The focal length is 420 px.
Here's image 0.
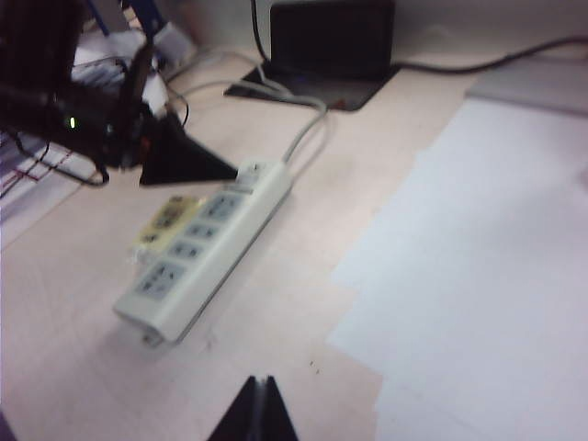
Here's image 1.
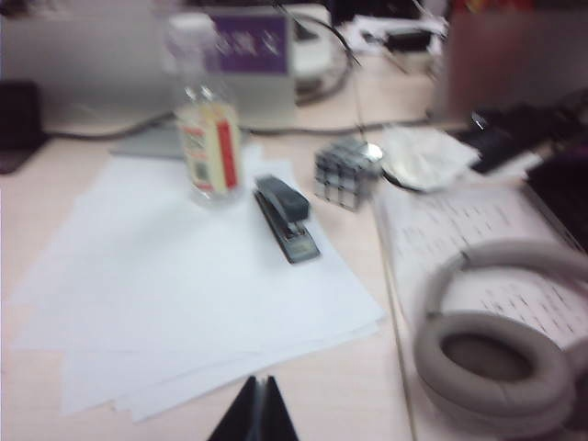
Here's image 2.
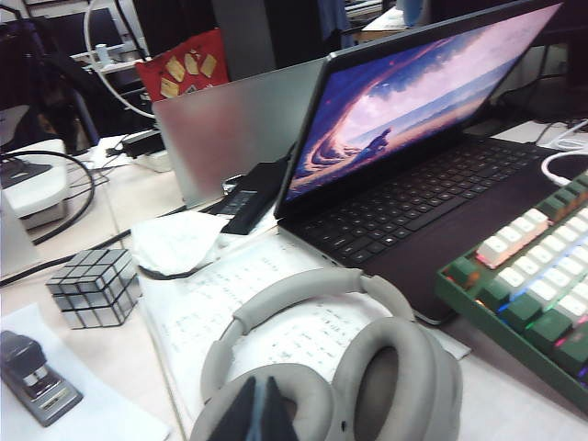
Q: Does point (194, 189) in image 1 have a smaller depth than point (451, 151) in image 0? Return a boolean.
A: False
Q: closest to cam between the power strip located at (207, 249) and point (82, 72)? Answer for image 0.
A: power strip located at (207, 249)
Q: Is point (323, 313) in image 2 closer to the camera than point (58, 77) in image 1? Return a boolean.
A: True
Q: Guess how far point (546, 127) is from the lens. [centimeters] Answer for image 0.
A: 38.9
